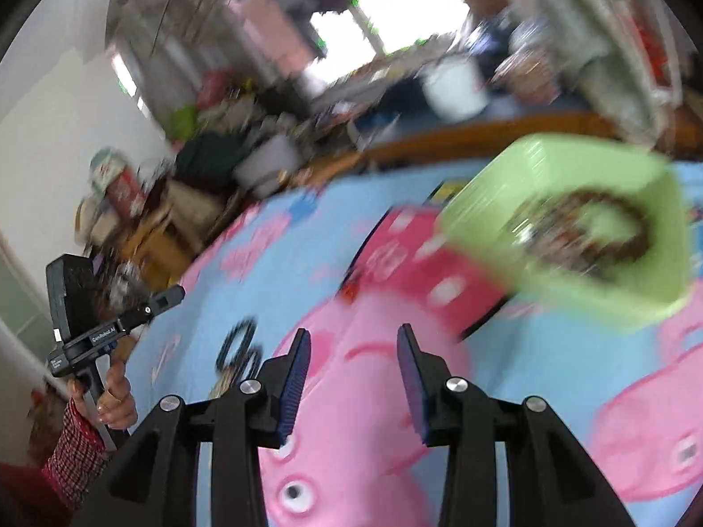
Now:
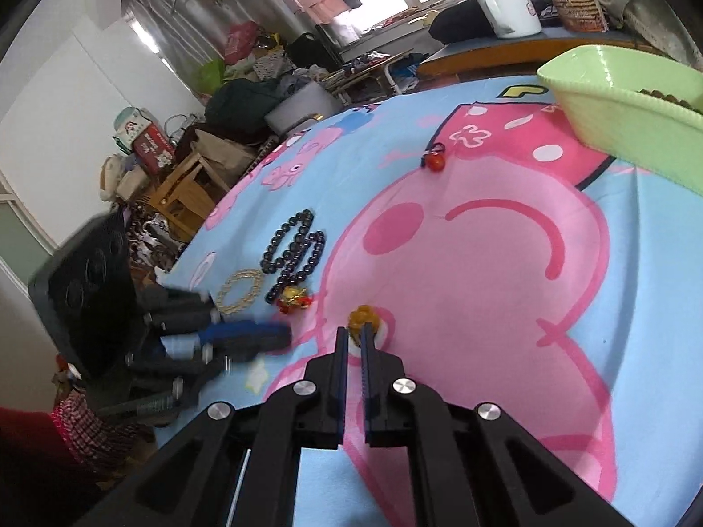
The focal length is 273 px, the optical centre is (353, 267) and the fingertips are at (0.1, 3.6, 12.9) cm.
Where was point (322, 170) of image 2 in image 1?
[268, 268]
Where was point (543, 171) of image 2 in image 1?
[433, 318]
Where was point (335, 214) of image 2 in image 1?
[273, 326]
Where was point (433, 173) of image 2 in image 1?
[347, 304]
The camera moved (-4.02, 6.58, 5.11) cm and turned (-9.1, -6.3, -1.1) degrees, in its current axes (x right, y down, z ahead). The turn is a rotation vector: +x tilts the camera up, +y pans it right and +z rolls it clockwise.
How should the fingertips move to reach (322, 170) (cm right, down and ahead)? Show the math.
Same point in image 1: (268, 268)
Lens distortion: too large to triangulate
Estimated depth: about 33.0 cm
Right of the camera: about -4.0 cm
Down from the camera: about -12.3 cm
From the fingertips = (right, down, depth) - fingertips = (-4.0, -12.3, 33.0) - (0.1, 3.6, 12.9) = (-4.1, -15.9, 20.1) cm
Between the fingers? no
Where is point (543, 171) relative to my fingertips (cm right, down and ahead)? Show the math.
Same point in image 1: (433, 318)
Lens distortion: too large to triangulate
Estimated depth: about 13.2 cm
Right of the camera: about 11.8 cm
Down from the camera: about -5.9 cm
From the fingertips = (right, down, depth) - fingertips = (11.8, -5.9, 13.2) - (0.1, 3.6, 12.9) = (11.7, -9.5, 0.3) cm
Between the fingers? no
